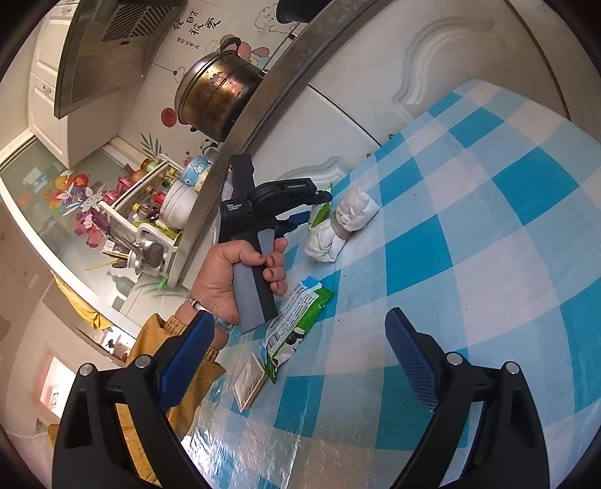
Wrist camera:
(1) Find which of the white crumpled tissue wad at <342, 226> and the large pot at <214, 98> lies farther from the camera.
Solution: the large pot
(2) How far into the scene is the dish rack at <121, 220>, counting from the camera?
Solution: 24.0 inches
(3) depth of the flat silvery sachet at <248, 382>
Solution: 9.3 inches
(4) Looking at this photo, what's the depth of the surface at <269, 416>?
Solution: 7.3 inches
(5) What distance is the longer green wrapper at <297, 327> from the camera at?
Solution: 8.7 inches
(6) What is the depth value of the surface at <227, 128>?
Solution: 20.8 inches
